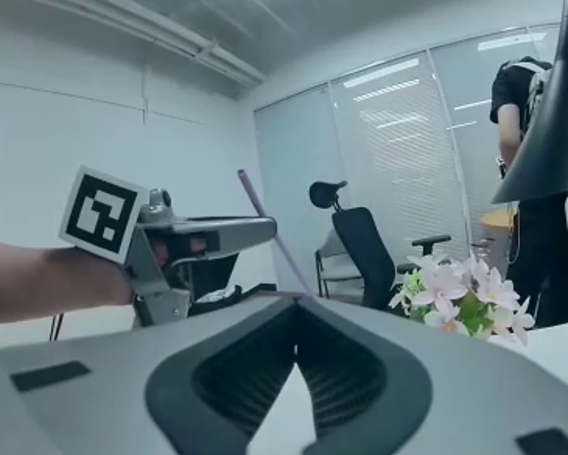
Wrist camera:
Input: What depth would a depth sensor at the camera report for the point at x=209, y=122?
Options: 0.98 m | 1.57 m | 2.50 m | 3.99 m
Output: 2.50 m
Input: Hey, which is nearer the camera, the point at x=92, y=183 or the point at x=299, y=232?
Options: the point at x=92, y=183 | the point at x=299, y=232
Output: the point at x=92, y=183
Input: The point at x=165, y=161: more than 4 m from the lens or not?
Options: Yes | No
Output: No
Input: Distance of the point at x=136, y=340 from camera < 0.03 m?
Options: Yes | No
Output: No
